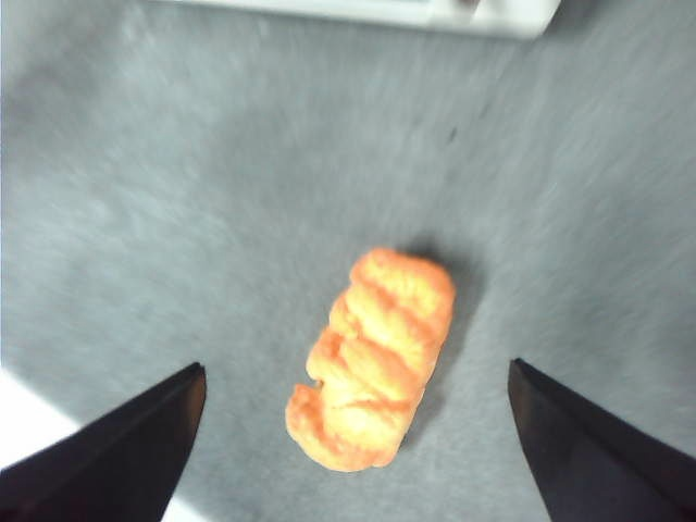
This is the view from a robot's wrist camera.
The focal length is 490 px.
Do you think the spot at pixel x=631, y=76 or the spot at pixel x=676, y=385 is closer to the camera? the spot at pixel x=676, y=385
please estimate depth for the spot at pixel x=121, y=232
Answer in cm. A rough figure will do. 35cm
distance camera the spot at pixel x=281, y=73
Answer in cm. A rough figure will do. 34cm
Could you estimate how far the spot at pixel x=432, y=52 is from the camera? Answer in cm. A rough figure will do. 30cm
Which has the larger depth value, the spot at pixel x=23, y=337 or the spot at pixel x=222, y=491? the spot at pixel x=23, y=337
